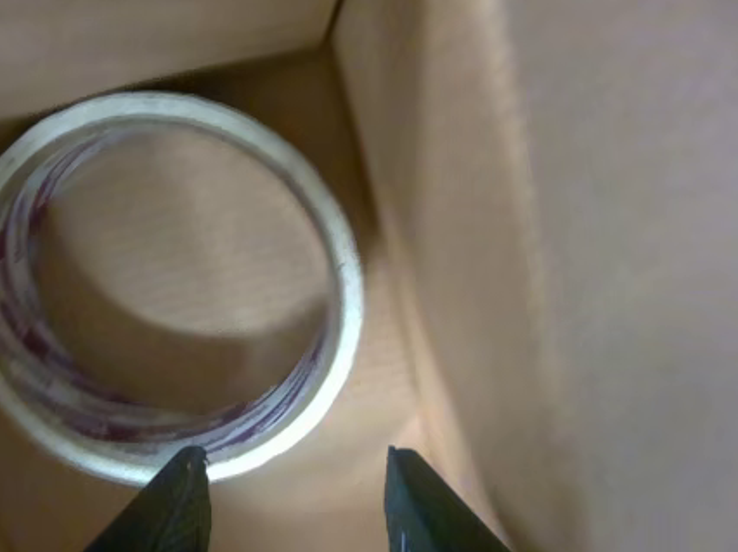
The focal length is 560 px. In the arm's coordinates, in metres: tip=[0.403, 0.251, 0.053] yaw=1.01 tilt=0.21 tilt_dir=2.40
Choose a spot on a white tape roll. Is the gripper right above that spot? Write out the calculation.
White tape roll: at (106, 433)
Going straight down, the gripper lands at: (293, 362)
Offset right in the picture ≈ -0.046 m
Offset up in the picture ≈ -0.016 m
Picture right, in the arm's axes = (cos(yaw), sin(yaw)) = (cos(1.01), sin(1.01)) = (0.532, 0.847)
Picture up, in the arm's axes = (-sin(yaw), cos(yaw)) = (-0.847, 0.532)
Move = offset right * picture right + offset up * picture up = -0.046 * (0.532, 0.847) + (-0.016) * (-0.847, 0.532) = (-0.011, -0.047) m
New position = tip + move = (0.403, 0.251) + (-0.011, -0.047) = (0.392, 0.204) m
Distance to move = sqrt((-0.011)^2 + (-0.047)^2) = 0.048 m
Lined up (within 0.02 m)? 0.048 >= 0.02, so no
